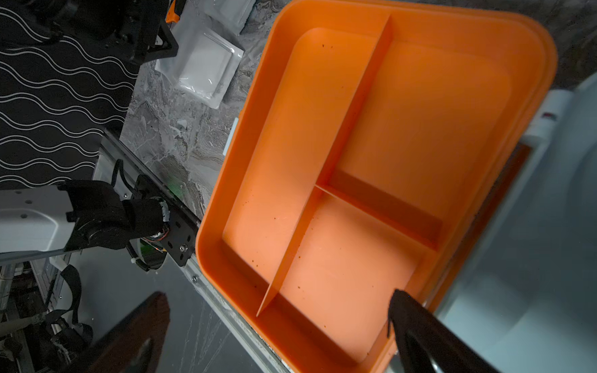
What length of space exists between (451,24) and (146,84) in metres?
0.53

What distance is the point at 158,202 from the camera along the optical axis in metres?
0.39

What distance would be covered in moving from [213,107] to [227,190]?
222 mm

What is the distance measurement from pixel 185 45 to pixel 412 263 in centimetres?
47.0

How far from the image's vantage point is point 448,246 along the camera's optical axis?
4.84 inches

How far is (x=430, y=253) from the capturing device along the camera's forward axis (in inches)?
5.30

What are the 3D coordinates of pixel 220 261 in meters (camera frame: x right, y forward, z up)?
(-0.072, 0.204, -0.064)

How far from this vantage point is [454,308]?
0.14 metres

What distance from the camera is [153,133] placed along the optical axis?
43.0cm

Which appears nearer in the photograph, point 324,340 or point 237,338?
point 324,340

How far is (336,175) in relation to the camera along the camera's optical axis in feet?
0.54

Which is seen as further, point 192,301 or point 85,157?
point 85,157

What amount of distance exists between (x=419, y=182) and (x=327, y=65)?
101 mm

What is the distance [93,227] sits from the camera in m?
0.28

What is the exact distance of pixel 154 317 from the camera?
83 mm

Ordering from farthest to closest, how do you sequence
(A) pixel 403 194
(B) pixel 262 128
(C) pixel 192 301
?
(C) pixel 192 301 → (B) pixel 262 128 → (A) pixel 403 194

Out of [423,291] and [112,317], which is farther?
[112,317]

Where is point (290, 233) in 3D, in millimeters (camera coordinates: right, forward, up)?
(-8, 182, -35)

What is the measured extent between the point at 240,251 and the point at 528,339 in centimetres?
19.1

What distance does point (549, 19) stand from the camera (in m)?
0.20

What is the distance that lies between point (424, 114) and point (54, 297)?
0.98 metres

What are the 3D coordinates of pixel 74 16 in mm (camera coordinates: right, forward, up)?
(-198, 179, 140)

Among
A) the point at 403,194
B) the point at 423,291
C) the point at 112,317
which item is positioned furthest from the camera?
the point at 112,317
